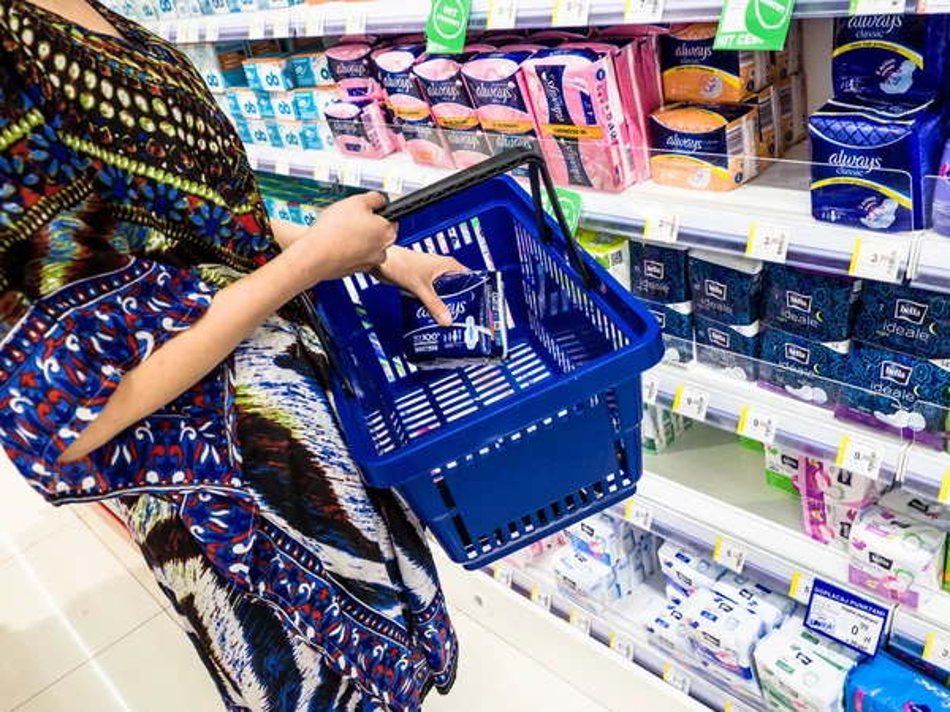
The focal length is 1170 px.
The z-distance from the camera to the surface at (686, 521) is 165.9 centimeters.
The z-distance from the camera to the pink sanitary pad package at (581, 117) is 153.8 centimeters.
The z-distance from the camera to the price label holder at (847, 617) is 148.9 centimeters.
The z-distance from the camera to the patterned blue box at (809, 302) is 144.2 centimeters.
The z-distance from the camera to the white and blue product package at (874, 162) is 128.4 centimeters.
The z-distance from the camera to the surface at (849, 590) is 148.7 centimeters.
